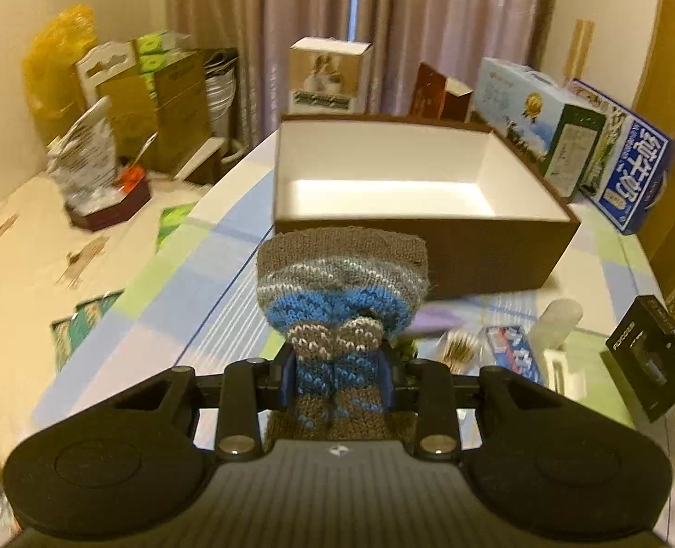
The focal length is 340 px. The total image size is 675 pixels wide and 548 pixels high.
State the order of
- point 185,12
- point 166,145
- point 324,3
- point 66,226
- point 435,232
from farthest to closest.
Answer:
1. point 185,12
2. point 324,3
3. point 166,145
4. point 66,226
5. point 435,232

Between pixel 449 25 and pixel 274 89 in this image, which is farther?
pixel 274 89

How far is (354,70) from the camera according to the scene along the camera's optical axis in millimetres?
532

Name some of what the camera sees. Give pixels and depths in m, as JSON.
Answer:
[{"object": "brown box", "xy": [489, 258], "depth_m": 0.345}, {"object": "knitted sock", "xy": [343, 288], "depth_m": 0.141}]

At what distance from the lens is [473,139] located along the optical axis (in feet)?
1.62

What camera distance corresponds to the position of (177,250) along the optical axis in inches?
16.20

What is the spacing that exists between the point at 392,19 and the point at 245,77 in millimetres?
732

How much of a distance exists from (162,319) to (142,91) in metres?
0.91

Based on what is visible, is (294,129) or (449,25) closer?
(294,129)

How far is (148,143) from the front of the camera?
944 mm

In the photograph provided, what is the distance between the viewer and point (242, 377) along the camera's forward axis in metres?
0.09

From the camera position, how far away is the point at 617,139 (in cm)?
46.9

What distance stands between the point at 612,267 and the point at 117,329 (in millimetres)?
724

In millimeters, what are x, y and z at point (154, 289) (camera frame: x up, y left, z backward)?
(-20, 216, -364)

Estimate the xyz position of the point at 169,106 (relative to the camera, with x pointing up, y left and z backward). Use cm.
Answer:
(56.3, 57.2, -96.4)

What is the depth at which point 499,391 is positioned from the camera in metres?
0.08

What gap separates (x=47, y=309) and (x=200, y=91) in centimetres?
99.5

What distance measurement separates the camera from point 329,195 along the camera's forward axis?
0.50 m
